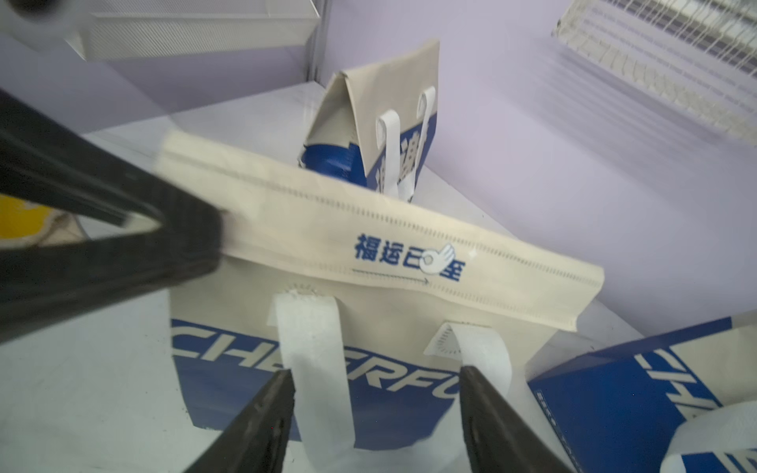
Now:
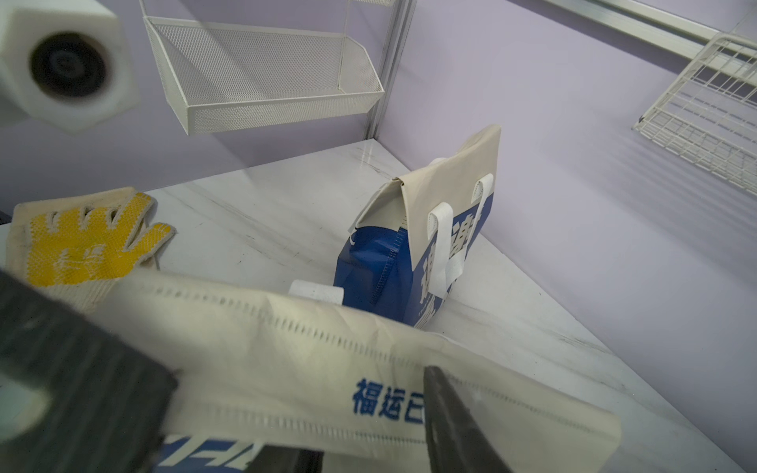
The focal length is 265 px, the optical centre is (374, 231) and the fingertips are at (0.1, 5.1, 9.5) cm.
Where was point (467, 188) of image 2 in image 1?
[411, 98]
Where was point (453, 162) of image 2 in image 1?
[397, 64]
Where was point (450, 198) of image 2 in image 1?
[396, 105]
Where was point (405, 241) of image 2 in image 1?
[357, 156]
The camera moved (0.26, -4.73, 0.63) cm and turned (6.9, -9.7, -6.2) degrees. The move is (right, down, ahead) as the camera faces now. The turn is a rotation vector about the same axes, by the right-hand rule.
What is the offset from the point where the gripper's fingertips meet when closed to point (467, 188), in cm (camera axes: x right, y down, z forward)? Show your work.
In image 1: (411, 98)
Lens distortion: small, but non-square pixels can throw off triangulation
Depth by eye ≈ 28.3 cm
Right of the camera ≈ 9.9 cm
Down from the camera ≈ -4.3 cm
From the fingertips = (right, down, depth) - fingertips = (9.9, -4.3, 28.3) - (0.1, 5.1, 9.5) = (9.8, -9.4, 18.8) cm
Between the fingers? no
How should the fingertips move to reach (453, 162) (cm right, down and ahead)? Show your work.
In image 1: (397, 64)
Lens distortion: small, but non-square pixels can throw off triangulation
Depth by eye ≈ 23.8 cm
Right of the camera ≈ 7.1 cm
Down from the camera ≈ -5.7 cm
From the fingertips = (right, down, depth) - fingertips = (7.1, -5.7, 23.8) - (0.1, 5.1, 9.5) = (7.0, -10.8, 14.3) cm
Between the fingers? no
